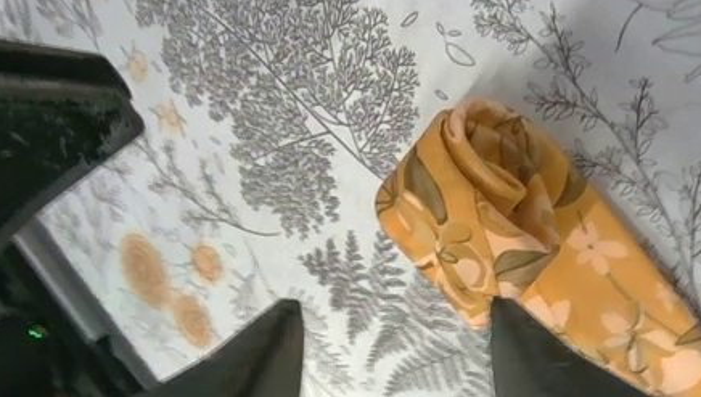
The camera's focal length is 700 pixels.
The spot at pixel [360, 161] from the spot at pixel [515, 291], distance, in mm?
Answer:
87
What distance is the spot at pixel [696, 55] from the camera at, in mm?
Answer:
168
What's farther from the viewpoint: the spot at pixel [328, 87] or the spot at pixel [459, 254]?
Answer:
spot at pixel [328, 87]
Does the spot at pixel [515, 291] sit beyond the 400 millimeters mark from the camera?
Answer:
No
